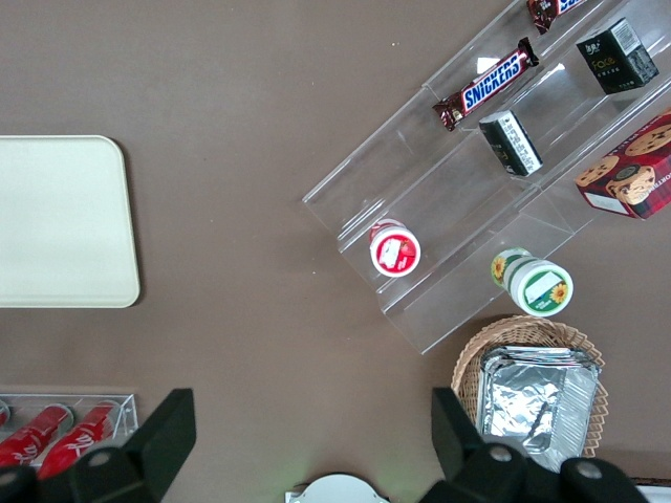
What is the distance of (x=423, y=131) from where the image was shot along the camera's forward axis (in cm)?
57.0

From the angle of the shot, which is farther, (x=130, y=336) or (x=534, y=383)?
(x=130, y=336)

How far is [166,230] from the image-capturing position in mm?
620

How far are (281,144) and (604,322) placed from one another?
55.7 centimetres

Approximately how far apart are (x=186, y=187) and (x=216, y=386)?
32.5cm

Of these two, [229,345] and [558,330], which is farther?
[229,345]

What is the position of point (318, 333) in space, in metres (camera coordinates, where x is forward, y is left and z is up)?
(0.655, 0.037, -0.135)

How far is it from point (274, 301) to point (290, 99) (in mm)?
297

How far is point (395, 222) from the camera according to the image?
1.453 ft

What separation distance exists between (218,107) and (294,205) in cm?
16.9

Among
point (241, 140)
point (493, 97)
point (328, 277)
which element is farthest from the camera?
point (328, 277)

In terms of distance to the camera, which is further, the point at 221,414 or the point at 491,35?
the point at 221,414

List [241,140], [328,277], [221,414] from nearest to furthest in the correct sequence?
[241,140] < [328,277] < [221,414]

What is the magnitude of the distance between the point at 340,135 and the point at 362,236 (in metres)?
0.144

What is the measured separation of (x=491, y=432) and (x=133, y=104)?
683 mm

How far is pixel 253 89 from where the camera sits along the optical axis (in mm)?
567

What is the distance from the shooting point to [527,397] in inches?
23.19

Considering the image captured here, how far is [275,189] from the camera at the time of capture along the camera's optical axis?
1.970 ft

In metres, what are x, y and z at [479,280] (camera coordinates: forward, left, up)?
(0.582, -0.192, -0.045)

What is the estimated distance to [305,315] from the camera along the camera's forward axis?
0.647 metres

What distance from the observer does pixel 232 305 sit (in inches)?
25.48

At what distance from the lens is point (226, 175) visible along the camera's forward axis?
1.961 feet

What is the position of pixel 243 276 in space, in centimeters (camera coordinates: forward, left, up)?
(63.3, 14.9, -4.2)
